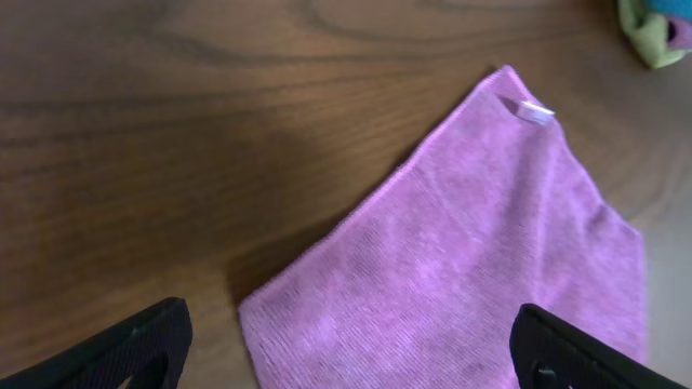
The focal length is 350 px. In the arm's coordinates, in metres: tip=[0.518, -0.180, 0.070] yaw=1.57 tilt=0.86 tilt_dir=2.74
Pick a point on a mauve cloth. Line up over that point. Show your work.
Mauve cloth: pixel (487, 232)
Where the gripper would land: (280, 315)
Gap right in the image ≈ 0.128 m
Gap up in the image ≈ 0.049 m
Image right, in the arm's axes = (cos(yaw), sin(yaw)) = (cos(1.57), sin(1.57)) = (0.001, 1.000)
Image up, in the arm's axes = (-sin(yaw), cos(yaw)) = (-1.000, 0.001)
Move = gap right × image right + gap up × image up = 0.128 × (0.001, 1.000) + 0.049 × (-1.000, 0.001) = (-0.049, 0.128) m
Target = tip + move = (0.518, -0.180) + (-0.049, 0.128) = (0.469, -0.052) m
Length of the move = √((-0.049)² + 0.128²) = 0.137 m
Lined up before moving (within 0.02 m)? 0.137 ≥ 0.02, so no
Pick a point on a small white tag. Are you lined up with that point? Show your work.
Small white tag: pixel (532, 112)
Where the gripper would land: (280, 315)
Gap right in the image ≈ 0.175 m
Gap up in the image ≈ 0.141 m
Image right, in the arm's axes = (cos(yaw), sin(yaw)) = (cos(1.57), sin(1.57)) = (0.001, 1.000)
Image up, in the arm's axes = (-sin(yaw), cos(yaw)) = (-1.000, 0.001)
Move = gap right × image right + gap up × image up = 0.175 × (0.001, 1.000) + 0.141 × (-1.000, 0.001) = (-0.141, 0.175) m
Target = tip + move = (0.518, -0.180) + (-0.141, 0.175) = (0.377, -0.005) m
Length of the move = √((-0.141)² + 0.175²) = 0.225 m
Lined up (within 0.02 m)? 0.225 ≥ 0.02, so no
